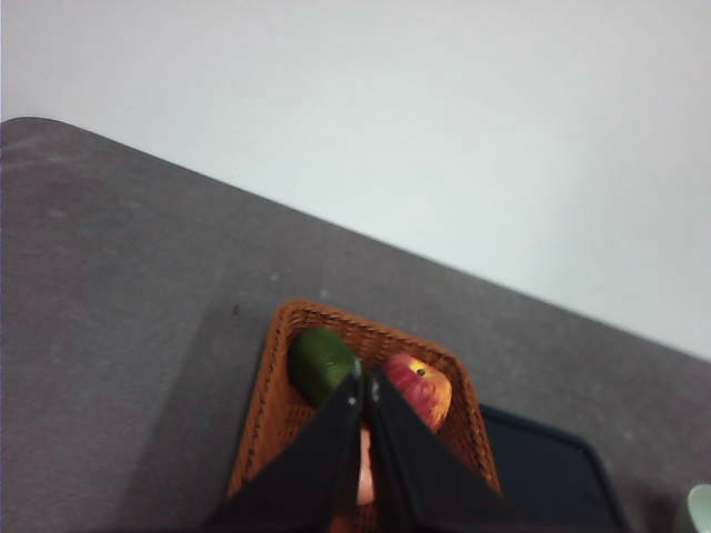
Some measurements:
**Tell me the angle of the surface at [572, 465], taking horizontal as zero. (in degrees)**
1

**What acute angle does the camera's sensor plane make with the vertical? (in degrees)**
29

